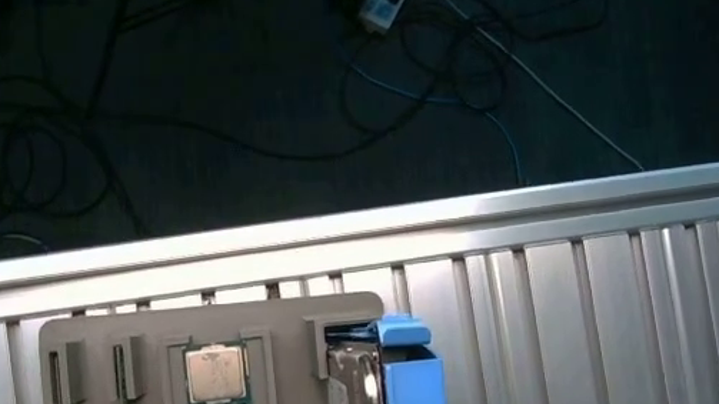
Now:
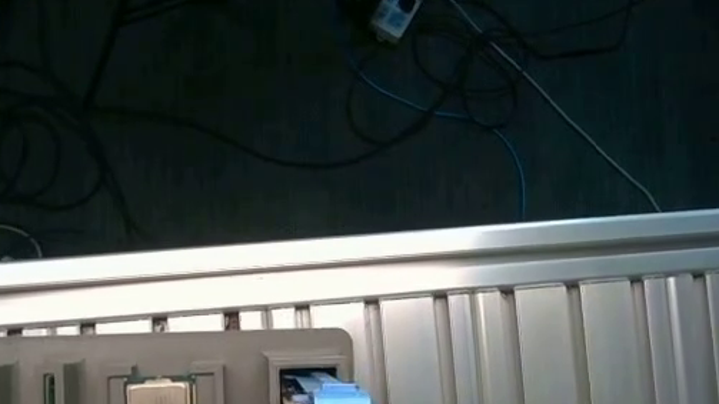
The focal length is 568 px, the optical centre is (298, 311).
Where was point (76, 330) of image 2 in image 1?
[133, 308]
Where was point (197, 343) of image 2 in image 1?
[245, 311]
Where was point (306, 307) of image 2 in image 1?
[338, 275]
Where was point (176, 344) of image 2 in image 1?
[226, 314]
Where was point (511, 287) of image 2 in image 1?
[521, 246]
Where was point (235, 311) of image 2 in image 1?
[275, 283]
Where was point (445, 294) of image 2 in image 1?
[462, 256]
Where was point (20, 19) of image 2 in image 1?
[19, 33]
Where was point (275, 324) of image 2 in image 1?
[311, 292]
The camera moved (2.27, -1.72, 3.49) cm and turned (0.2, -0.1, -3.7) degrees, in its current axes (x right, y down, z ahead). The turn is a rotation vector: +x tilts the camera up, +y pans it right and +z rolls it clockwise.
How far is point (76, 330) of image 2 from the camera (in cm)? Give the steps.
In image 1: (133, 308)
Lens distortion: small
With the camera's turn undone = (133, 308) rotated by (-0.2, 0.1, 3.7) degrees = (135, 299)
Disparity in x = 135 − 76 = 59 px
Pixels from centre = 135 − 298 = -163 px
Depth = (focal length × move right − pixels from centre × move ahead) / disparity = (568 × 2.27 − (-163) × 3.49) / 59 = (1289.36 − (-568.87)) / 59 = 1858.23 / 59 = 31.5 cm
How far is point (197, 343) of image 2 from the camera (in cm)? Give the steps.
In image 1: (245, 311)
Lens distortion: small
With the camera's turn undone = (245, 311) rotated by (-0.2, 0.1, 3.7) degrees = (246, 310)
Disparity in x = 246 − 197 = 49 px
Pixels from centre = 246 − 298 = -52 px
Depth = (focal length × move right − pixels from centre × move ahead) / disparity = (568 × 2.27 − (-52) × 3.49) / 49 = (1289.36 − (-181.48)) / 49 = 1470.84 / 49 = 30.0 cm
